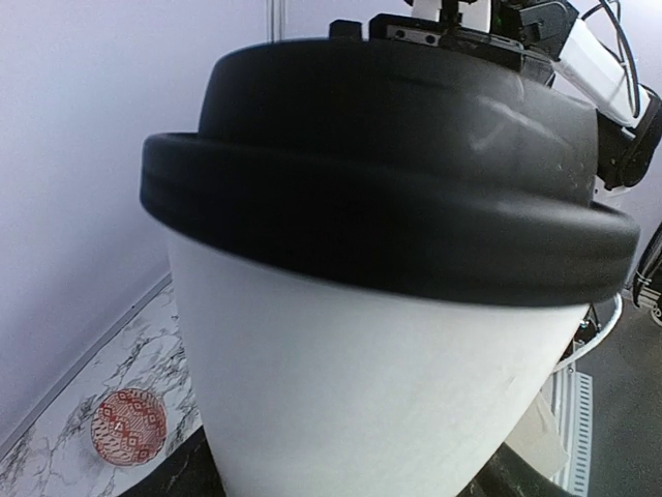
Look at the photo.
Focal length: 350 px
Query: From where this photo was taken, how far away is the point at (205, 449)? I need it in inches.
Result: 2.9 in
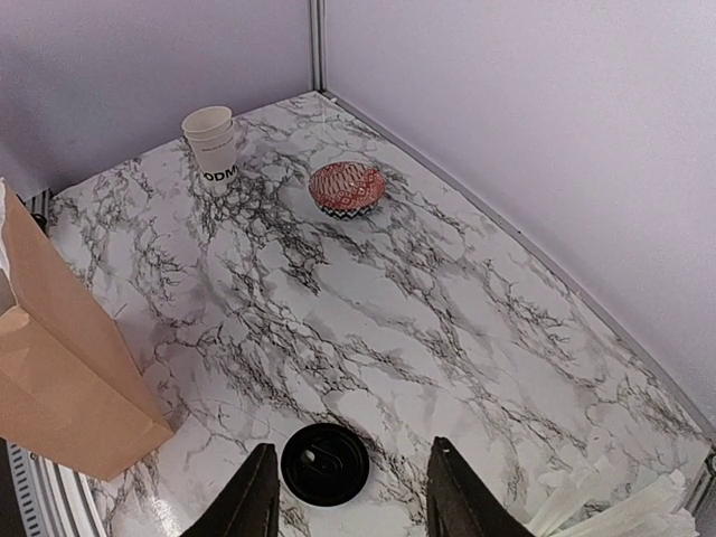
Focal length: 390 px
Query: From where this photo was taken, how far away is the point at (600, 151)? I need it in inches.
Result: 16.6 in
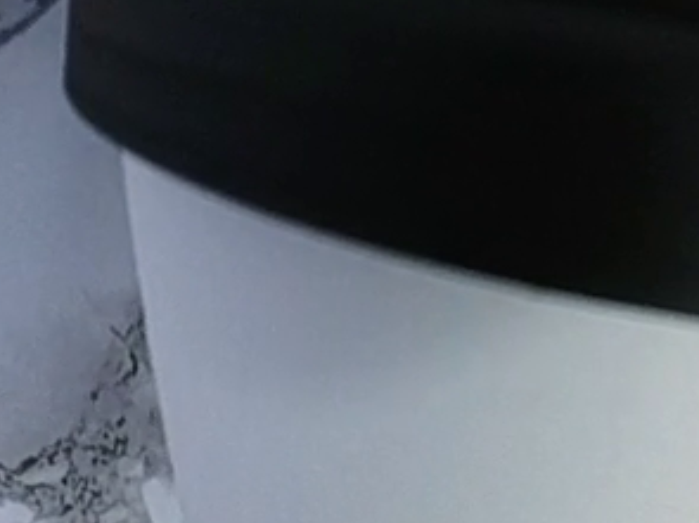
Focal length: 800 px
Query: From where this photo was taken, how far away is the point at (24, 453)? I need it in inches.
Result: 6.3 in
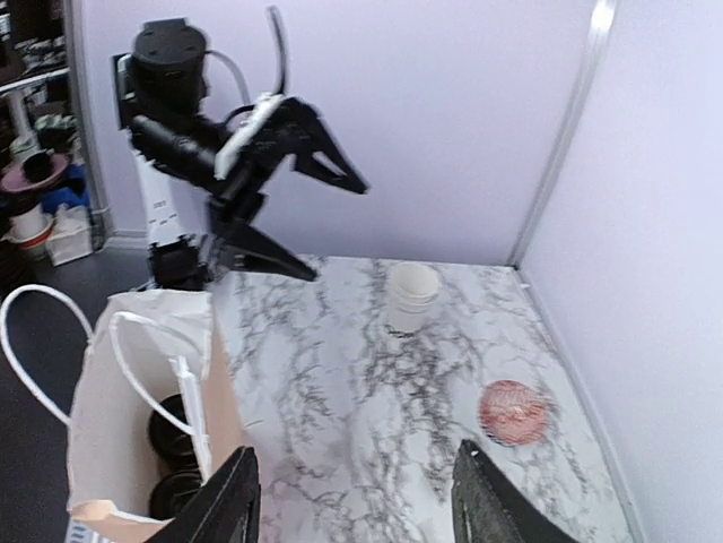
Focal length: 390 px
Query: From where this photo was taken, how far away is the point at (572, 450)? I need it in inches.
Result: 21.2 in
